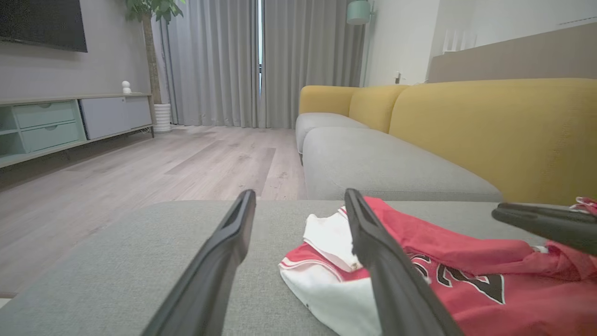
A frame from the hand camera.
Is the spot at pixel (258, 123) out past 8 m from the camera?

no

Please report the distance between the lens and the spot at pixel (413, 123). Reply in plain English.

I'd say 1.32 m.

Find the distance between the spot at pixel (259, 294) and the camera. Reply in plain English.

It's about 0.24 m away.

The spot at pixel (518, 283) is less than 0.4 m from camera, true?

yes

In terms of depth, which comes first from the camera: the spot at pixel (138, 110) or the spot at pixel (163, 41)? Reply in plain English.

Pretty sure it's the spot at pixel (138, 110).

